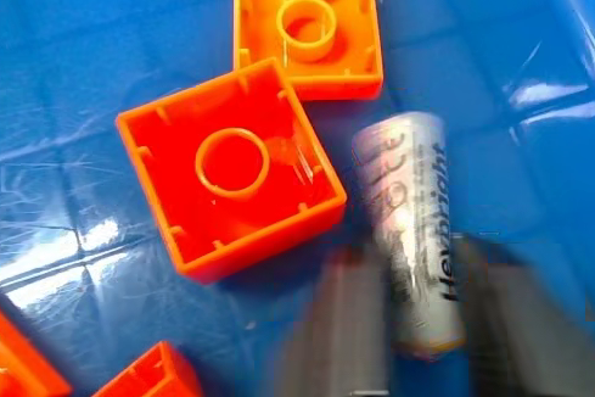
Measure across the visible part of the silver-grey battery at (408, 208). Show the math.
Real size ≈ 5.3 cm
Edge pixels: (395, 116), (429, 356)
Size in pixels = sqrt((429 - 395)^2 + (356 - 116)^2) = 242 px
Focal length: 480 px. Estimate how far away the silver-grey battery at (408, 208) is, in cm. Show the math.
Distance from the camera = focal length * real size / size in pixels = 480 * 5.3 / 242 = 10.5 cm
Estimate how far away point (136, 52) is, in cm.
13.2
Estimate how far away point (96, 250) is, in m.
0.119
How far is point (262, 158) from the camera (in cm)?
10.6
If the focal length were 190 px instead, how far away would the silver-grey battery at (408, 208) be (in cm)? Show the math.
Distance from the camera = focal length * real size / size in pixels = 190 * 5.3 / 242 = 4.2 cm
